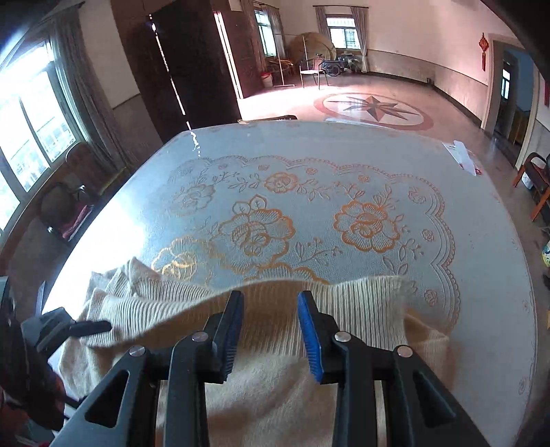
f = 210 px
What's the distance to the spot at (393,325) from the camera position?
about 0.15 m
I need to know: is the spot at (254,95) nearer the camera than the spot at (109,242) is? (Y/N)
N
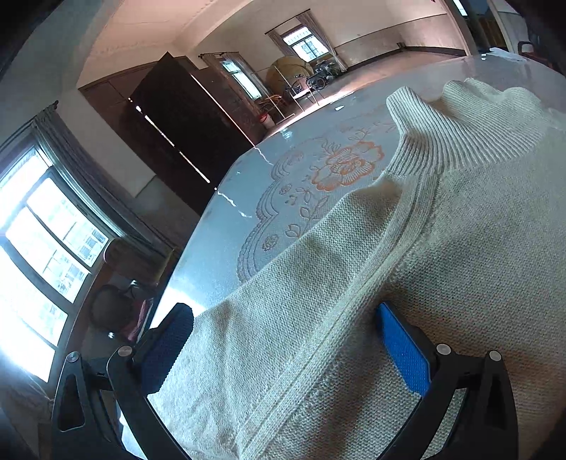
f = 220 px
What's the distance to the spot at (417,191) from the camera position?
about 0.13 m
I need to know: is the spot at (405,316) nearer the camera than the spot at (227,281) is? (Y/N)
Y
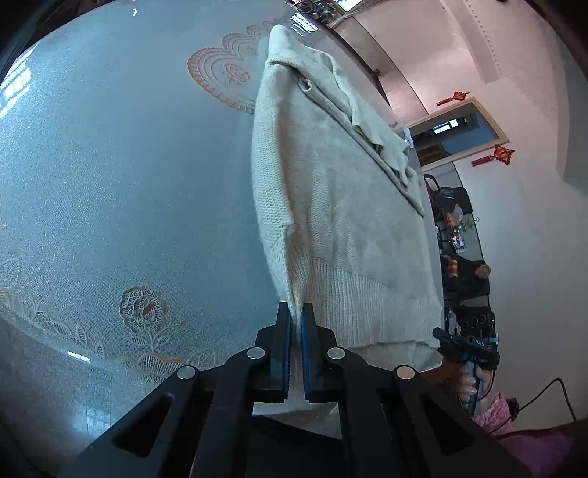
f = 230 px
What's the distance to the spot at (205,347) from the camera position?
about 0.11 m
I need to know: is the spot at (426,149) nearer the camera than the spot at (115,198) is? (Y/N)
N
